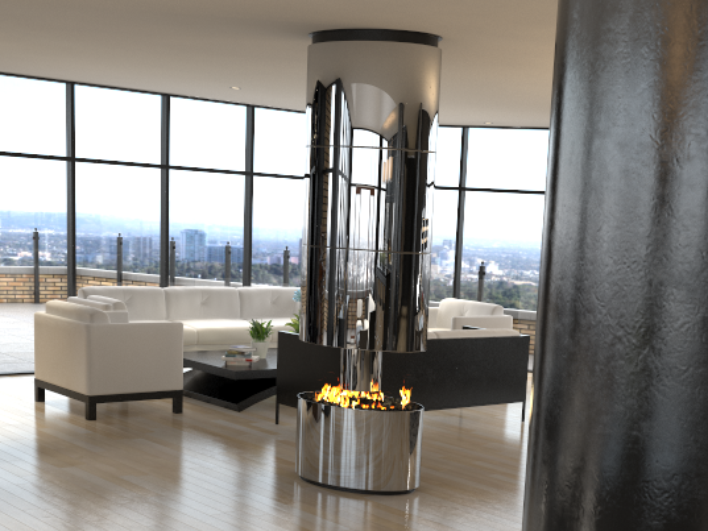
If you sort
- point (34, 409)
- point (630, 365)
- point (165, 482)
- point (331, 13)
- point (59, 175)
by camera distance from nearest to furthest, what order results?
1. point (630, 365)
2. point (331, 13)
3. point (165, 482)
4. point (34, 409)
5. point (59, 175)

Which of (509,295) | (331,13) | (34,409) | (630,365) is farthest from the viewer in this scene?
(509,295)

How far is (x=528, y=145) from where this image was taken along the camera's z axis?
523 inches

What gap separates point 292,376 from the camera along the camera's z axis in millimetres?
9142

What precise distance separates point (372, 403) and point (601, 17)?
17.3ft

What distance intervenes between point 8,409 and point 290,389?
7.48ft

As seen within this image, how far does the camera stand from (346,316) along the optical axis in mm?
7067

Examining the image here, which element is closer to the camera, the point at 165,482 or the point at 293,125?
the point at 165,482

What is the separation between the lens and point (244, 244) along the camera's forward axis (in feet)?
42.2

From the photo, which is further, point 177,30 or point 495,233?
point 495,233

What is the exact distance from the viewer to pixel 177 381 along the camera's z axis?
9.61 metres

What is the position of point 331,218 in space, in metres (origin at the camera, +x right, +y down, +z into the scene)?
(-0.13, -0.27, 7.12)

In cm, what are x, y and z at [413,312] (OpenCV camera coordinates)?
(35, 28, 703)

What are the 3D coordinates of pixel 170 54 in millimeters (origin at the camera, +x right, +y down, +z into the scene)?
(-1301, -1490, 8924)

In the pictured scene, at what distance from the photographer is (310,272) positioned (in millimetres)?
7272

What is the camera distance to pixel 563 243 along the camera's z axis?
215cm

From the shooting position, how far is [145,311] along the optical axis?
463 inches

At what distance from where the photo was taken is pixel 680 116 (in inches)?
78.3

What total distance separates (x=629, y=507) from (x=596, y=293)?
1.29ft

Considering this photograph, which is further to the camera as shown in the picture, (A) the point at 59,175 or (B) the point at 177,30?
(A) the point at 59,175

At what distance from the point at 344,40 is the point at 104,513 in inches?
119

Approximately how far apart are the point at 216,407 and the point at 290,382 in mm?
1108

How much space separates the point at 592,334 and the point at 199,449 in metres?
6.43
